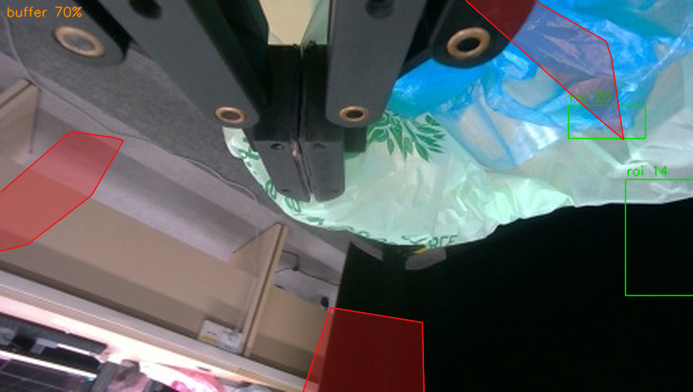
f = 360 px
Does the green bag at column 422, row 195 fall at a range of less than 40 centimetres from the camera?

Yes

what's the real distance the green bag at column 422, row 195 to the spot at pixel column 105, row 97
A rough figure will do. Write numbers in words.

One hundred sixty-one centimetres

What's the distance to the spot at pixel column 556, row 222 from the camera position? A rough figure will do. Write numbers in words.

One hundred twenty-five centimetres

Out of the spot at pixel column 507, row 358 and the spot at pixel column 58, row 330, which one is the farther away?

The spot at pixel column 58, row 330

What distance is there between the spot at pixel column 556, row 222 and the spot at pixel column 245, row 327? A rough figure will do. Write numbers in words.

One hundred twenty-nine centimetres

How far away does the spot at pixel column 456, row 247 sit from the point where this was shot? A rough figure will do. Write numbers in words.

One hundred fifty-six centimetres

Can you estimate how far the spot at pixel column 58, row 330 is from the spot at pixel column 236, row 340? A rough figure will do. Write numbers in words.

Sixty-seven centimetres

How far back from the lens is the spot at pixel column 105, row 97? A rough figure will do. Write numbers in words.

One hundred thirty-nine centimetres

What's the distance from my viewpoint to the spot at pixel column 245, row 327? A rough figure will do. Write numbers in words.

One hundred fifty-one centimetres

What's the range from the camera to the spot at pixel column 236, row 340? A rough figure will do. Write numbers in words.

One hundred forty-seven centimetres

